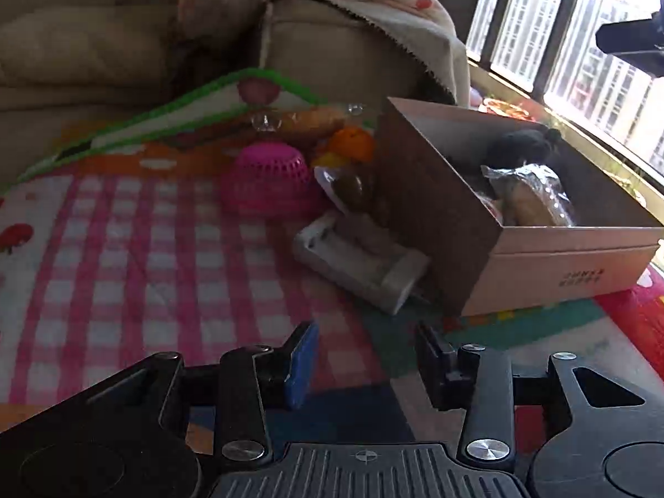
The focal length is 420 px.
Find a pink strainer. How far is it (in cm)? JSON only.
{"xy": [269, 182], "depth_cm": 29.1}
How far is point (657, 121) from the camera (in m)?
1.882
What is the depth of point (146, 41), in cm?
49.8
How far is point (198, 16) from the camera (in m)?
0.462
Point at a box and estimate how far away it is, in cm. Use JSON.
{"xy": [488, 267], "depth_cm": 22.5}
